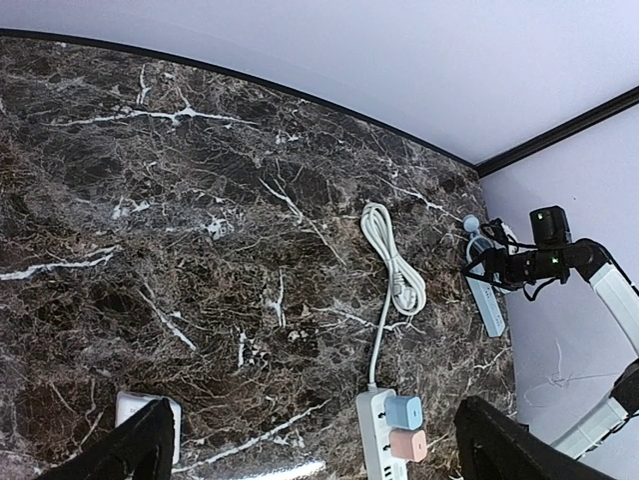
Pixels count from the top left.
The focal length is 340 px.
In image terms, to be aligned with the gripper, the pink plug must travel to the left.
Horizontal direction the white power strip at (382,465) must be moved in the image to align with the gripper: left.
